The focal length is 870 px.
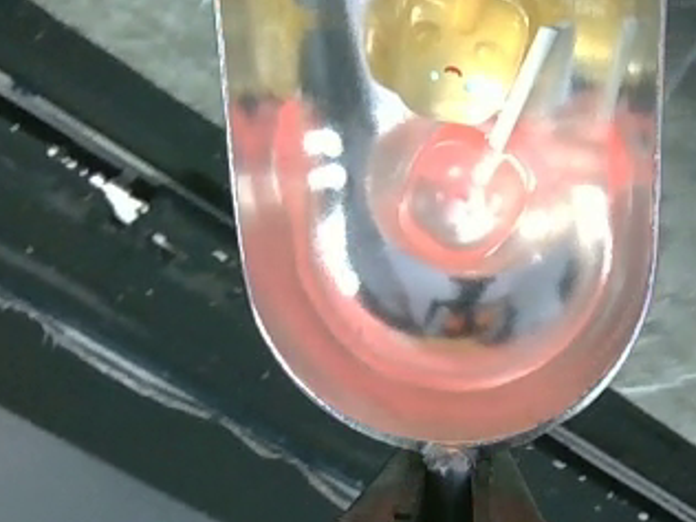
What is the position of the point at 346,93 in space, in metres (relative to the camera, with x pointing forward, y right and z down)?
(0.123, 0.000, -0.023)

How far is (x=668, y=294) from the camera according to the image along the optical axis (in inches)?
10.60

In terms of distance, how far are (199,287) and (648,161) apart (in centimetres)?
21.5

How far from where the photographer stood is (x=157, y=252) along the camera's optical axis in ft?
1.013

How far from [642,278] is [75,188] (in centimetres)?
22.7

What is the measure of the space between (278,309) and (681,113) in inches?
6.44

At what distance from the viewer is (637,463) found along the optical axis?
1.014 ft

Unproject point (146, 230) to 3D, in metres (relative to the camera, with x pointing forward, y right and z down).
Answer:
(0.306, -0.066, -0.009)

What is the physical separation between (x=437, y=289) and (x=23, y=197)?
0.731 ft

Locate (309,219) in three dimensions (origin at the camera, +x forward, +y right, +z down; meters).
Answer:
(0.126, -0.005, -0.006)

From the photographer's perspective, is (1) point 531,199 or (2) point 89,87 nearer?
(1) point 531,199

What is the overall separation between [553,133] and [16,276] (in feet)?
0.832

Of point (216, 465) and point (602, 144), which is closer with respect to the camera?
point (602, 144)

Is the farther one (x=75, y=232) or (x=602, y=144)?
(x=75, y=232)

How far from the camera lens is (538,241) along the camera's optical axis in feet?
0.399

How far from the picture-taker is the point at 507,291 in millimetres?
123

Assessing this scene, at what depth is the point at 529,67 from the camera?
0.117 metres

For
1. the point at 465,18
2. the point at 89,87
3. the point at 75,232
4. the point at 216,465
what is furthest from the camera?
the point at 216,465

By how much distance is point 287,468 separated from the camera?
0.339 metres

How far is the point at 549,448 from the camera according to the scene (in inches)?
12.33

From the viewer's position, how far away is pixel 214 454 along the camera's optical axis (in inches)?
13.55

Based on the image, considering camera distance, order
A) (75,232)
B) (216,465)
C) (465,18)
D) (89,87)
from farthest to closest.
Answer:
1. (216,465)
2. (75,232)
3. (89,87)
4. (465,18)

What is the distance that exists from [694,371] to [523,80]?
19.8 cm
